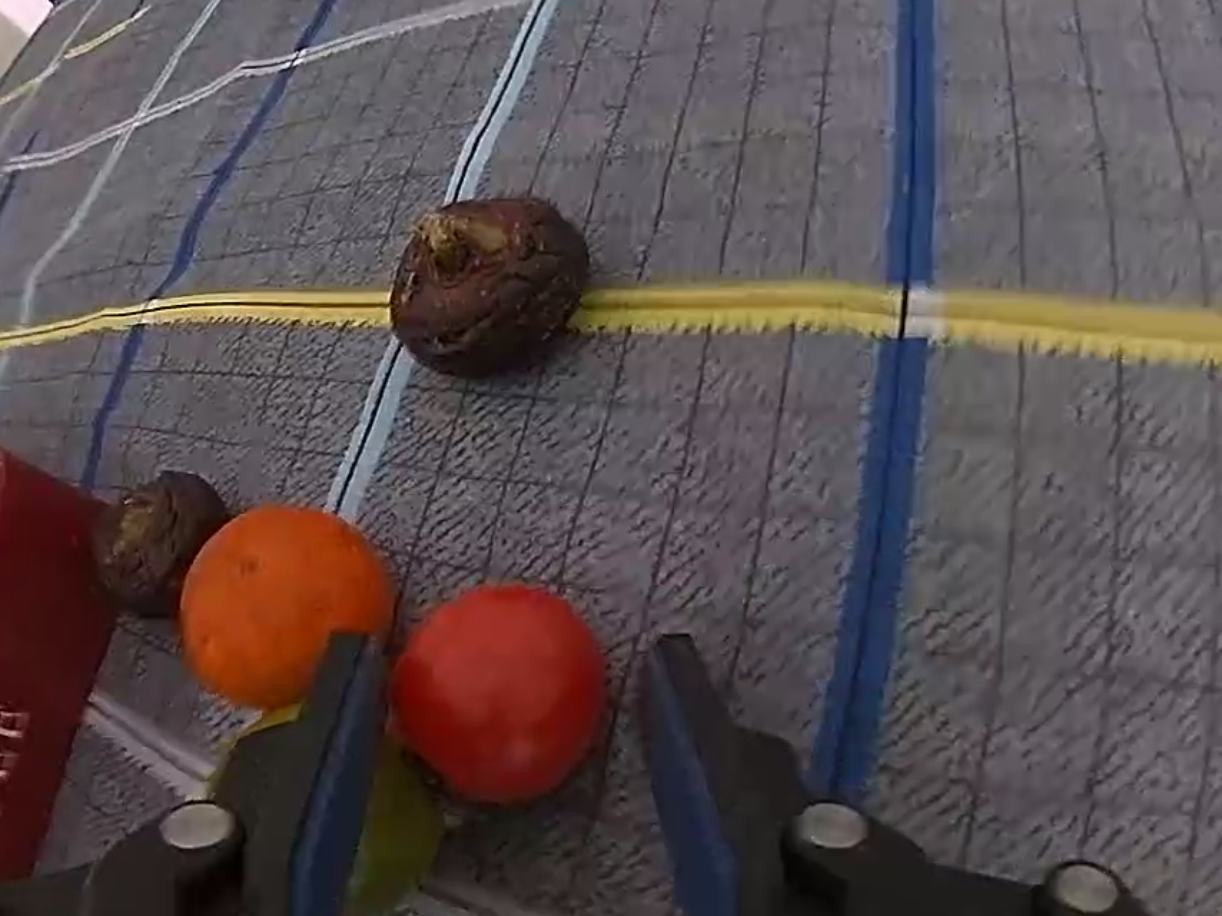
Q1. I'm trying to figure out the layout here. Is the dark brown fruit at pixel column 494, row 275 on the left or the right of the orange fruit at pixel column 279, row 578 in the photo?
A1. right

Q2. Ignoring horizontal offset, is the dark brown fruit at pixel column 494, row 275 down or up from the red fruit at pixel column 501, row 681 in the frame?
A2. up

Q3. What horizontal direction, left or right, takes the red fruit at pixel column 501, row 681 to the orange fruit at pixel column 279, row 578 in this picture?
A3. left

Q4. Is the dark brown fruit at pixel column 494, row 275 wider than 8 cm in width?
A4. No

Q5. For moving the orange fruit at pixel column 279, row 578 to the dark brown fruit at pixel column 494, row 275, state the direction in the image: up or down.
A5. up

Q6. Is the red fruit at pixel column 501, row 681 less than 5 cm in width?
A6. Yes

